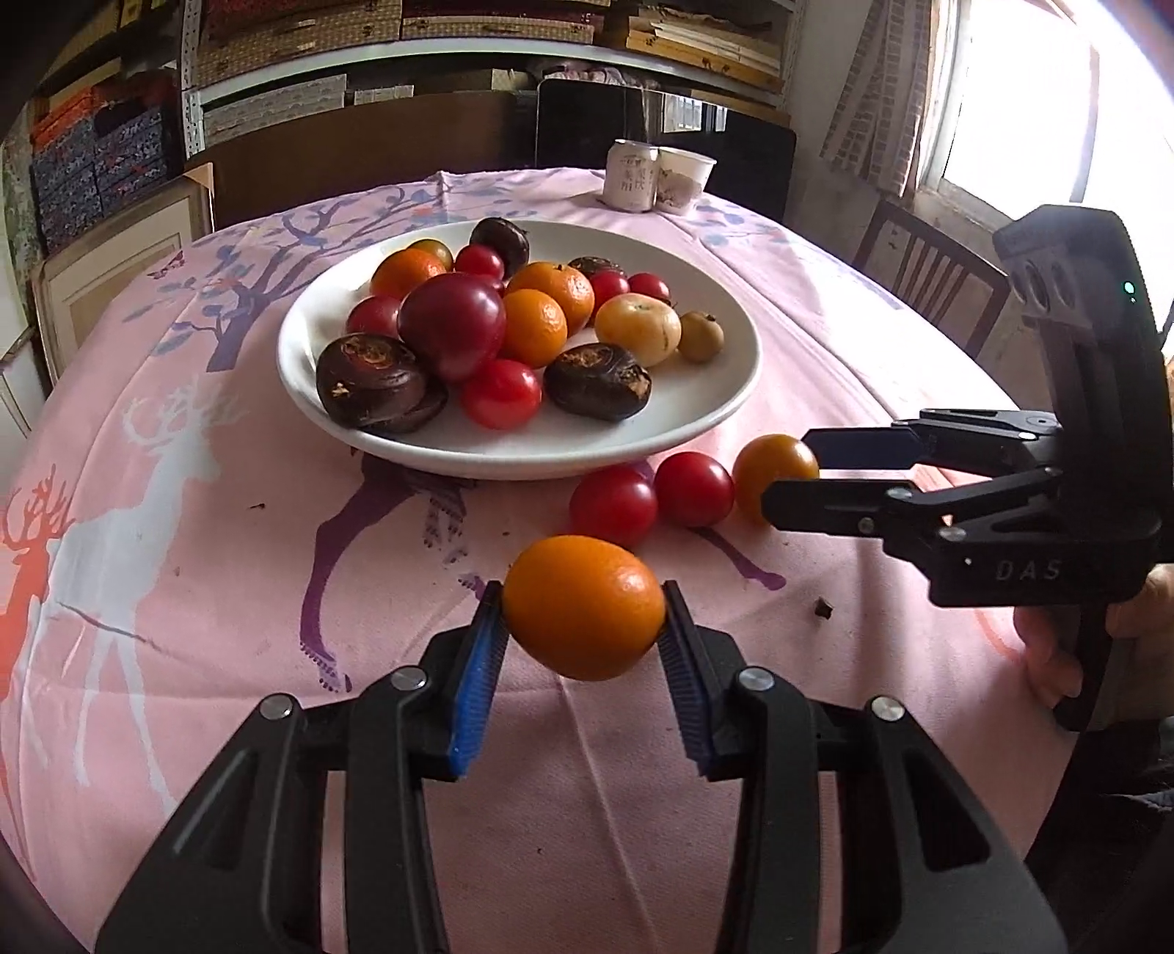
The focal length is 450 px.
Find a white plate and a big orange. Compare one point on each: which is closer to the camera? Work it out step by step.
White plate: at (690, 398), depth ≈ 21.0 cm
Big orange: at (580, 604), depth ≈ 9.6 cm
Depths: 9.6 < 21.0
Answer: big orange
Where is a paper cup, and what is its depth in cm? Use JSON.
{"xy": [682, 173], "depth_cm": 44.7}
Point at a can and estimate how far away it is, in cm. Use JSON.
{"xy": [629, 180], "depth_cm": 44.7}
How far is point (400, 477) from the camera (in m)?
0.174
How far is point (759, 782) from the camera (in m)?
0.052
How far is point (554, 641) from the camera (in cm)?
9.6
